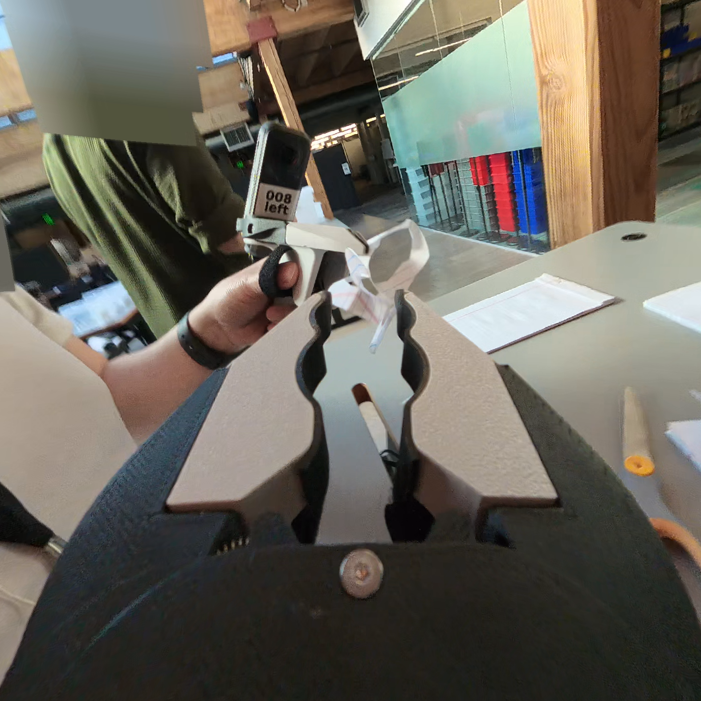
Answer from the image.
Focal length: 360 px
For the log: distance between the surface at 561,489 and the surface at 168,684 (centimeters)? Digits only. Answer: 6.3
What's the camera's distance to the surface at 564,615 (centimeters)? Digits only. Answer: 4.7
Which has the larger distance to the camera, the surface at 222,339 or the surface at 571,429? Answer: surface at 222,339
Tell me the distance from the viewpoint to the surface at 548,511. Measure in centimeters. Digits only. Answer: 6.2
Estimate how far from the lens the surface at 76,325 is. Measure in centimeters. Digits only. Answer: 264.9
